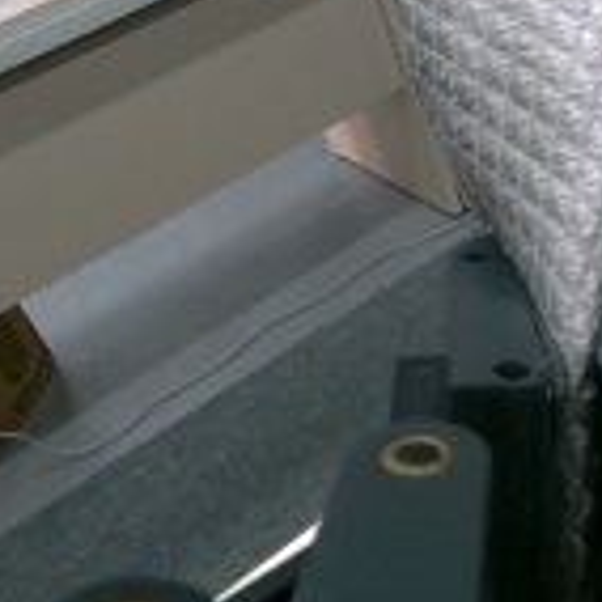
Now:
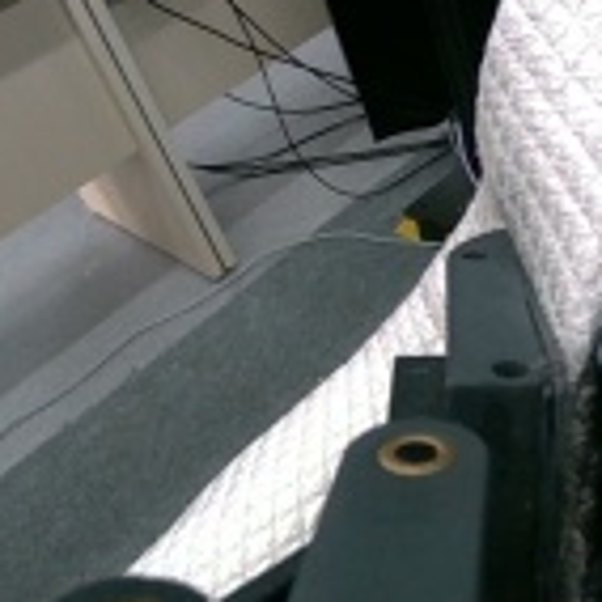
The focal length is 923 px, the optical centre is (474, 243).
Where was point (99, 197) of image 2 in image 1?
[348, 137]
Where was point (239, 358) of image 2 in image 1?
hidden
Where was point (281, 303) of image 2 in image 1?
hidden
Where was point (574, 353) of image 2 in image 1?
moved
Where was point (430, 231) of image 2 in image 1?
out of view
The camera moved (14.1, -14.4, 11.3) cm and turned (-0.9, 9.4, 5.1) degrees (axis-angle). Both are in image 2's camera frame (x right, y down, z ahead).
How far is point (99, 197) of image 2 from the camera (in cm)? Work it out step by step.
In image 1: (348, 137)
Lens distortion: small
Corrected for the turn = (348, 137) rotated by (0.9, -9.4, -5.1) degrees = (178, 137)
Shift in x = 178 − 99 = 79 px
Pixels from centre = 178 − 474 = -296 px
Depth = (focal length × move right − pixels from centre × move ahead) / shift = (923 × 14.1 − (-296) × 11.3) / 79 = (13014.3 − (-3344.8)) / 79 = 16359.1 / 79 = 207.1 cm
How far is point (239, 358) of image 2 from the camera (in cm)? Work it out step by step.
In image 1: hidden, so can't triangulate
Estimated depth ≈ 163.6 cm
